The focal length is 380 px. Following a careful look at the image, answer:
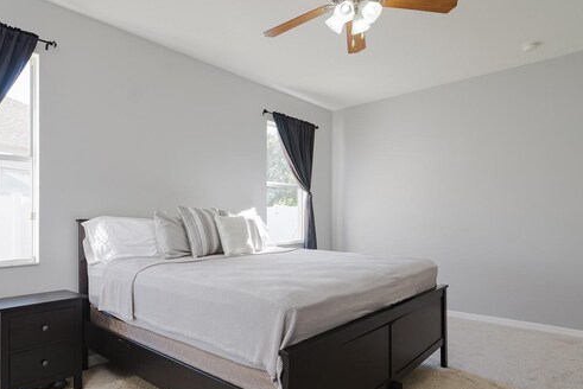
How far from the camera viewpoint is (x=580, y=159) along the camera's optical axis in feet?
12.6

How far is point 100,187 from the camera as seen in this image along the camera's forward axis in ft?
9.39

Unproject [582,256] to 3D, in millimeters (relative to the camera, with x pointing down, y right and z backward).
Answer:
(593, 2704, -3755)

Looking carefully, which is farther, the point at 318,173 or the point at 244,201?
the point at 318,173

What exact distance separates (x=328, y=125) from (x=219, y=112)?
83.0 inches

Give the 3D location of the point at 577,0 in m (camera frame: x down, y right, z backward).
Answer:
(-1.35, 1.99, -2.91)

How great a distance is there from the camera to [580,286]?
3747 millimetres

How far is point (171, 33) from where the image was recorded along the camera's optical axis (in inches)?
125

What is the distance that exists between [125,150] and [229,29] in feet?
4.30

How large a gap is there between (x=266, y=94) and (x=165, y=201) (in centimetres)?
191

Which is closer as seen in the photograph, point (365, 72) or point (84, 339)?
point (84, 339)

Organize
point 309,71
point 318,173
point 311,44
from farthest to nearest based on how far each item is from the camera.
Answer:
point 318,173 → point 309,71 → point 311,44

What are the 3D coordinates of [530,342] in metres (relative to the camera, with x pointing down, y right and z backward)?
(1.32, 2.10, -3.48)

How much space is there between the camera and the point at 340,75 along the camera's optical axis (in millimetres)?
4251

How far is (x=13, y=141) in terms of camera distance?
2479 millimetres

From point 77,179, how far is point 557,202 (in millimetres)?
4340

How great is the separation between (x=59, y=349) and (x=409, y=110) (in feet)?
14.6

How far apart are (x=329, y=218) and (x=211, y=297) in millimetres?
3900

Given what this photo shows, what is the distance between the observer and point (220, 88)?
394 centimetres

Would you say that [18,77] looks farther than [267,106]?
No

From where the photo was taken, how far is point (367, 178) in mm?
5245

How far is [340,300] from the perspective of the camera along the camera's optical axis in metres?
1.76

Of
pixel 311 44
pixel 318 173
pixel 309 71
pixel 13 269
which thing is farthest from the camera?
pixel 318 173
